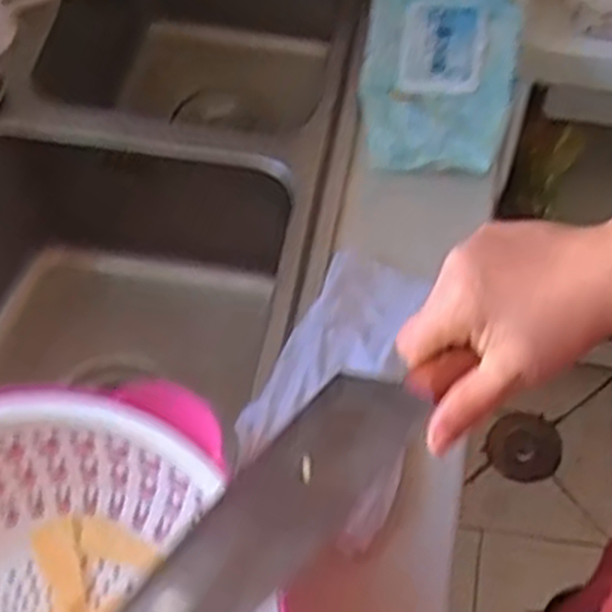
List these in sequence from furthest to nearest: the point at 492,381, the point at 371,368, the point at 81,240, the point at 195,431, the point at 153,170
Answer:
1. the point at 81,240
2. the point at 153,170
3. the point at 371,368
4. the point at 195,431
5. the point at 492,381

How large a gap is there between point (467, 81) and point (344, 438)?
0.44 meters

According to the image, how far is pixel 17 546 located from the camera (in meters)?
0.63

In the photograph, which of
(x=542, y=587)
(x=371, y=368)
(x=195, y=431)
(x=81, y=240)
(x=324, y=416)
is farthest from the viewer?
(x=542, y=587)

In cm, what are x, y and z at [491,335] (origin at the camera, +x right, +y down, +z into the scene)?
(8.9, 1.4, 43.9)

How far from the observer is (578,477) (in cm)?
144.5

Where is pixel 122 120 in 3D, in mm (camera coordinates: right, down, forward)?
(-157, -160, 822)

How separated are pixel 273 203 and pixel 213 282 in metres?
0.17

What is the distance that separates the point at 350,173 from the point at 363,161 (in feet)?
0.05

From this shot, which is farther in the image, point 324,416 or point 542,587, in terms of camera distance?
point 542,587

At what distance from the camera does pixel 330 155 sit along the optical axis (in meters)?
0.79

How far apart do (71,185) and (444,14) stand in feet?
1.22

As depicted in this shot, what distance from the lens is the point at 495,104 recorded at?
793mm

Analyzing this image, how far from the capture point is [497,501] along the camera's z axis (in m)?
1.44

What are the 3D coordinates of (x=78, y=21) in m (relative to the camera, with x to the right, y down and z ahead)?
(-0.240, -0.303, 1.019)

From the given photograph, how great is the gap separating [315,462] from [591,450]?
3.559 feet

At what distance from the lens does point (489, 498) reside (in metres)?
1.44

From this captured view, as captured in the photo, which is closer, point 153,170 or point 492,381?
point 492,381

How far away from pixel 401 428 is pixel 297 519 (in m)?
0.07

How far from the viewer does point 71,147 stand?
826 millimetres

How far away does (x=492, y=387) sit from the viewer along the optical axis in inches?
17.38

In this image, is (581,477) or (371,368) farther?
(581,477)

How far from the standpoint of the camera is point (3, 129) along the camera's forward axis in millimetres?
831
